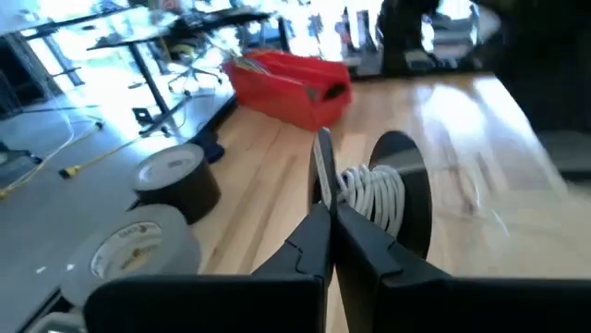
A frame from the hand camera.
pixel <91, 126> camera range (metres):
3.13
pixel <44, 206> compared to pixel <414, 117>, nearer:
pixel <414, 117>
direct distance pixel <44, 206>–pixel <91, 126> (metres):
1.36
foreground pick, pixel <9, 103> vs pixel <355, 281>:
pixel <355, 281>
